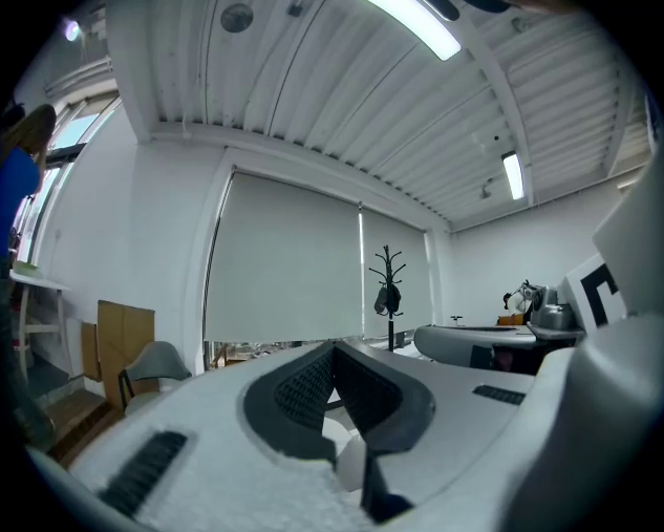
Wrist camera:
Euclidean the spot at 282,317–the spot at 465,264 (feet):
13.3
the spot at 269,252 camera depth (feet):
5.4
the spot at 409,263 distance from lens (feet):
8.8
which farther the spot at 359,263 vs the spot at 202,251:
spot at 359,263
